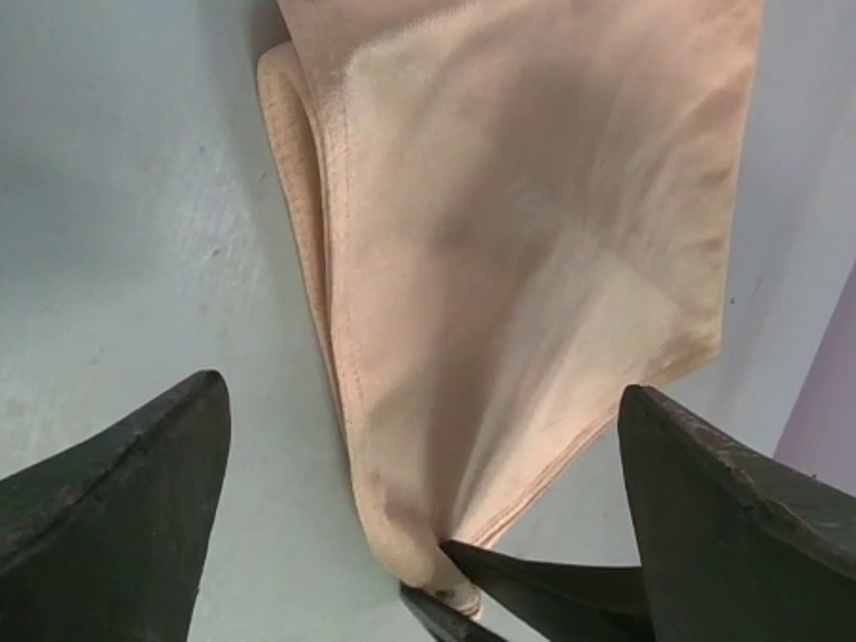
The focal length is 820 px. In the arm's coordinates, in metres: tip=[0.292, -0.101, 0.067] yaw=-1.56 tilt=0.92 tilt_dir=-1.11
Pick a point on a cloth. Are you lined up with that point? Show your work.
Cloth: at (502, 78)
Spot straight below the gripper: (217, 296)
Error right in the image ≈ 0.100 m
Error up in the image ≈ 0.029 m
Image right, in the arm's axes = (cos(yaw), sin(yaw)) = (cos(-1.56), sin(-1.56)) = (0.011, -1.000)
Image up, in the arm's axes = (-sin(yaw), cos(yaw)) = (1.000, 0.011)
Move = error right × image right + error up × image up = 0.100 × (0.011, -1.000) + 0.029 × (1.000, 0.011) = (0.030, -0.100) m
New position = tip + move = (0.292, -0.101) + (0.030, -0.100) = (0.322, -0.201) m
Length of the move = √(0.030² + (-0.100)²) = 0.104 m
Lined up (within 0.02 m)? 0.104 ≥ 0.02, so no
